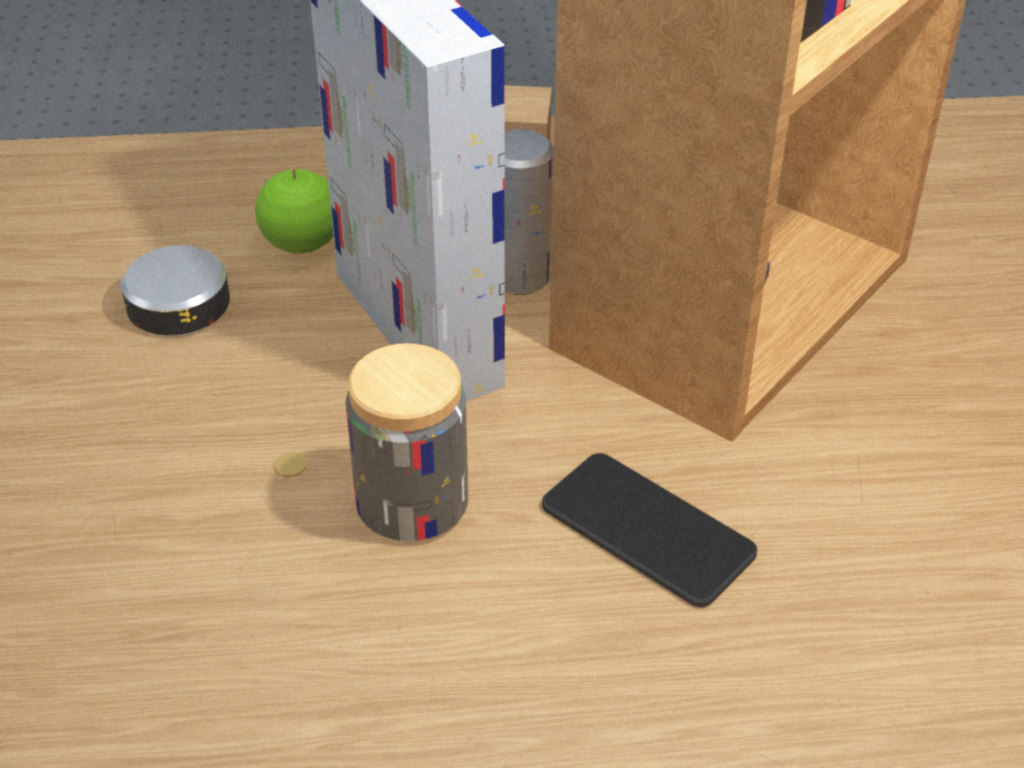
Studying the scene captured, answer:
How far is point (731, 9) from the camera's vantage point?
0.899m

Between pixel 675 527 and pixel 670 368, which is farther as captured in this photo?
pixel 670 368

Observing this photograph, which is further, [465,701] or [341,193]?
[341,193]

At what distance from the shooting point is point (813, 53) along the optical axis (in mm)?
963

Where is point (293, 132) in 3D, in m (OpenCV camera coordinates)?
(-0.211, -0.243, 1.425)

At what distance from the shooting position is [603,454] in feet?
3.578

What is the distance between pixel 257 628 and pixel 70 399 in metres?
0.282

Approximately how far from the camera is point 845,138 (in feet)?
4.037

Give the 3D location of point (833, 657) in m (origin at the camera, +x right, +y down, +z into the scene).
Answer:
(0.210, 0.178, 0.964)

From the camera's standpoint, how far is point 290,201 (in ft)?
4.054

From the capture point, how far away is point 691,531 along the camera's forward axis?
103.4 centimetres

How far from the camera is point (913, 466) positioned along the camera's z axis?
1.093m

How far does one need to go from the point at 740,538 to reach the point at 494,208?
288mm

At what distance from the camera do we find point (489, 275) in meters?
1.074

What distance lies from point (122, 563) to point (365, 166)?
338 mm

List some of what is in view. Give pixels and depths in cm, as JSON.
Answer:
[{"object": "box", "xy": [418, 174], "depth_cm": 101.0}]

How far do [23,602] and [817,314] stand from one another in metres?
0.645

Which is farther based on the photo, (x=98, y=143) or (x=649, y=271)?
(x=98, y=143)
